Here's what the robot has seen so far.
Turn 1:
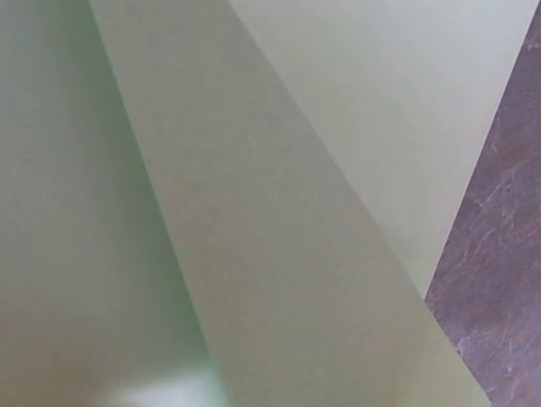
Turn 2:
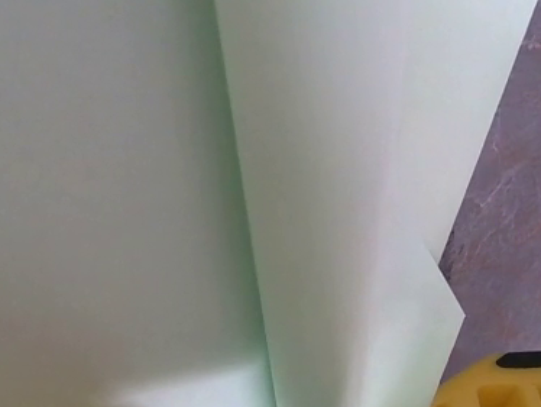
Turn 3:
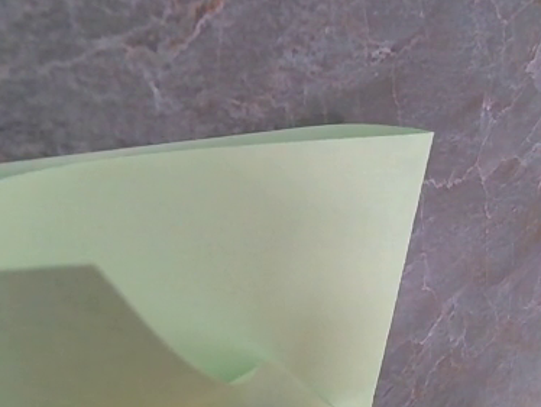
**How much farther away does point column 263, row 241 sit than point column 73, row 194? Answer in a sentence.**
Depth difference is 2.2 centimeters.

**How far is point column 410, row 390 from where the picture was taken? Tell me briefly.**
Approximately 12.4 centimeters.

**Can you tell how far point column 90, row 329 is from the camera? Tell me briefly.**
6.9 centimeters.

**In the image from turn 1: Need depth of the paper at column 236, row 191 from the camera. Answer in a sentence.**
The depth is 7.8 centimeters.

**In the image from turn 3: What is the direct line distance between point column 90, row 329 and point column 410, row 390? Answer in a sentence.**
The distance is about 8.1 centimeters.

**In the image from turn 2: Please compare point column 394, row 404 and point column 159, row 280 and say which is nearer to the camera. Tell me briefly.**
Point column 159, row 280, it seems.

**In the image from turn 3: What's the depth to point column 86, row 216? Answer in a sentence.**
That's 6.5 centimeters.

